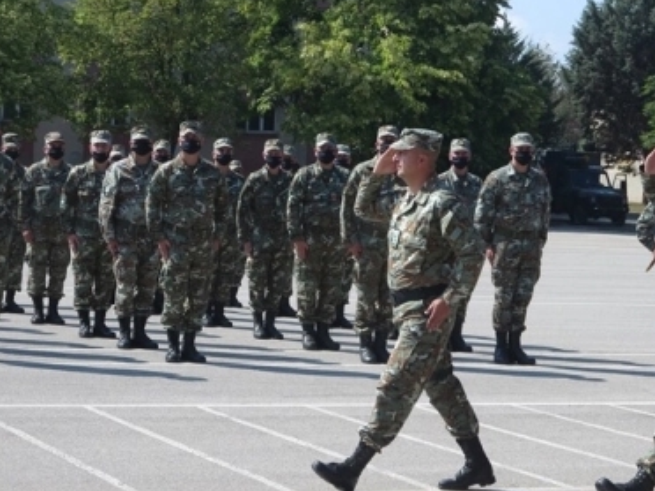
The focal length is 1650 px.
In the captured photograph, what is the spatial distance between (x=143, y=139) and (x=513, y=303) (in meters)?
3.91

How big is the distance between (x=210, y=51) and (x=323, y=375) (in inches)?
2016

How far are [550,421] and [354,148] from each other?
2002 inches

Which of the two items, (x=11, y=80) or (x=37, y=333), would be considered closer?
(x=37, y=333)

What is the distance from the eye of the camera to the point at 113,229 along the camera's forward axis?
15854 millimetres

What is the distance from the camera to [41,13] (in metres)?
61.2

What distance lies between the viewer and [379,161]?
32.4 ft

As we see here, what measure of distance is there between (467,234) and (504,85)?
56.7 metres

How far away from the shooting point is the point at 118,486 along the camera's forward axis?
29.5ft

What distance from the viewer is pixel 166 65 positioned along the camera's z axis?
6385 cm

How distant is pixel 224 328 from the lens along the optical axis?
18755 mm

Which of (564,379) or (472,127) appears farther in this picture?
(472,127)

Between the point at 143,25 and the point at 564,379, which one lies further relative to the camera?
the point at 143,25

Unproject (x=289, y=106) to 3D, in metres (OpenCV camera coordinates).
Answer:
(-1.47, -5.41, 64.40)

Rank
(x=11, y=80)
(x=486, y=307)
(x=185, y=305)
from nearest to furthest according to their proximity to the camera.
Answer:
1. (x=185, y=305)
2. (x=486, y=307)
3. (x=11, y=80)

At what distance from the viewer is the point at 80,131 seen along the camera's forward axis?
214ft

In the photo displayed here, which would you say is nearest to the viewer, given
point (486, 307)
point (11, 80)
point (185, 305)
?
point (185, 305)

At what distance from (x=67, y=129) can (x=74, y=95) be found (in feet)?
15.0

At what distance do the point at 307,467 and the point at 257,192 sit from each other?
29.4 ft

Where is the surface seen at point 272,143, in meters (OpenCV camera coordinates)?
(-0.65, -1.19, 19.23)

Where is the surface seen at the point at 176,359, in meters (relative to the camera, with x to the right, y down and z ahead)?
(-1.36, 1.03, 14.91)

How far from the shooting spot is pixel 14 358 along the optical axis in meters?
14.8

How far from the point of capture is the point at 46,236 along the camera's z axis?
60.6 ft
